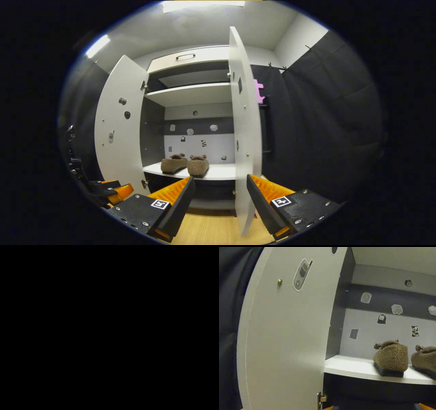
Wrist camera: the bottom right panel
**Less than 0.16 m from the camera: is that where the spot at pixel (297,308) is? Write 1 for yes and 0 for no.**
0

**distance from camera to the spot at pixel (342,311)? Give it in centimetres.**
61.6 cm

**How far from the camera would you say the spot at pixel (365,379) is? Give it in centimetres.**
63.4 cm

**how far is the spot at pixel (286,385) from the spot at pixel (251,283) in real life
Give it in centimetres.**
16.8 cm

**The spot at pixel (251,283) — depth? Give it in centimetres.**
15.4 cm

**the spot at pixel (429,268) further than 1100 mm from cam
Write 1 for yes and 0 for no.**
0

